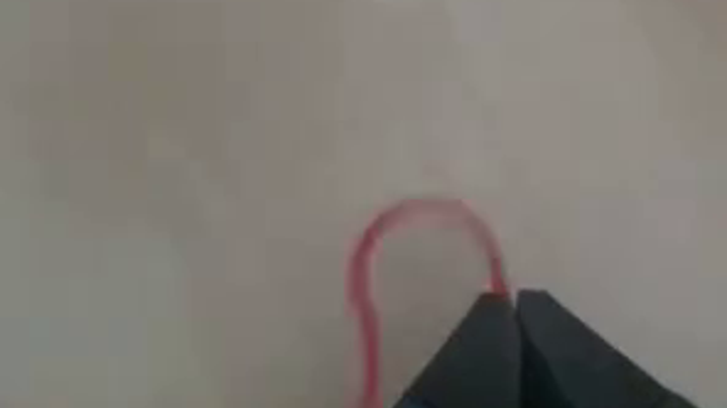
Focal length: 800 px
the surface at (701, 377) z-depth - 12.8 cm.
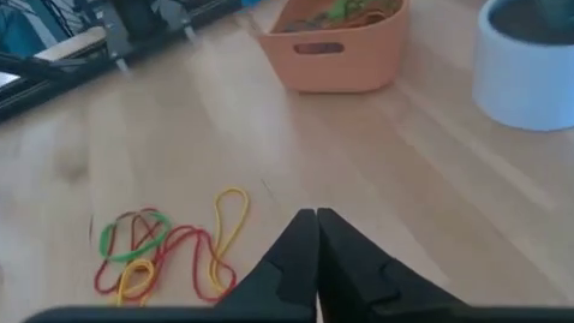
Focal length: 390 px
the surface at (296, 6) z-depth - 46.5 cm.
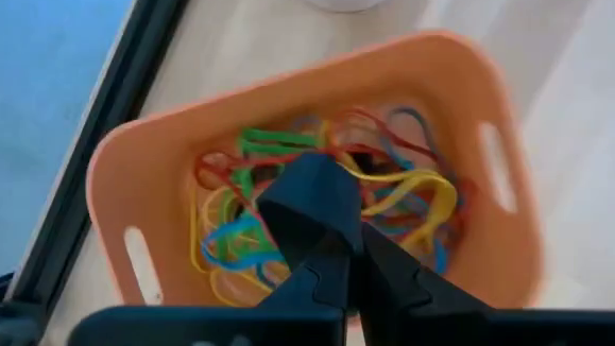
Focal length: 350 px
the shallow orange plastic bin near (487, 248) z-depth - 19.5 cm.
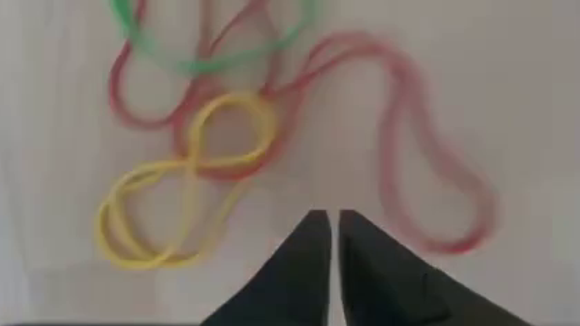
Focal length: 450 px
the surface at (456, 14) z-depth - 14.8 cm.
